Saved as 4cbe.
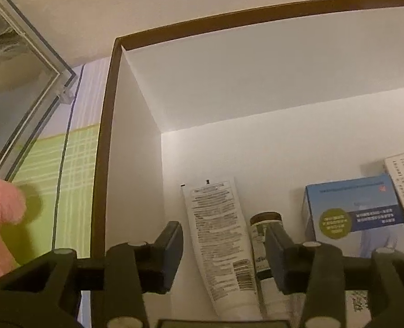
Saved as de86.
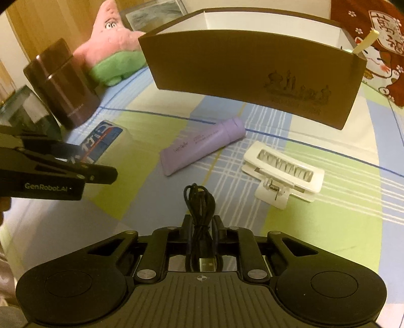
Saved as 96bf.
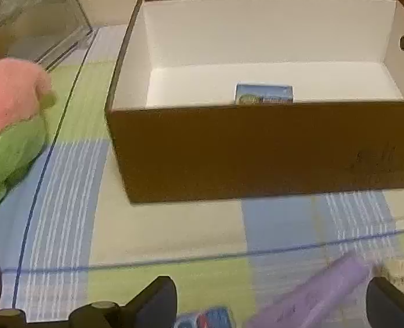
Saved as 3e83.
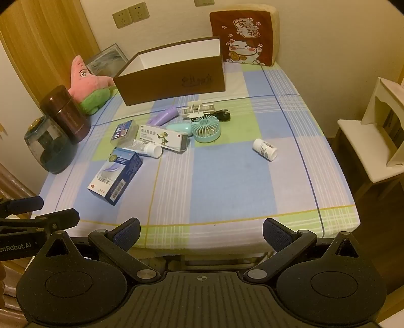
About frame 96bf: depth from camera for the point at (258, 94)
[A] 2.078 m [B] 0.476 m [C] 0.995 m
B
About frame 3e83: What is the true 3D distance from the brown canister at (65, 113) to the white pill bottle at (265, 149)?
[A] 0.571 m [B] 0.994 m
A
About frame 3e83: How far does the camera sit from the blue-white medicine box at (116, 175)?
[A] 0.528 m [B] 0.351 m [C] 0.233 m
B
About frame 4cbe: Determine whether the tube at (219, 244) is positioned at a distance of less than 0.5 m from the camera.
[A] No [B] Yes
B
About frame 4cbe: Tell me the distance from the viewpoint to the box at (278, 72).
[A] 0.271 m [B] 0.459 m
A
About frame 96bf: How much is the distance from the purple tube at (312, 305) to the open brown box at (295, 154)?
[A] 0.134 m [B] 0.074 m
A
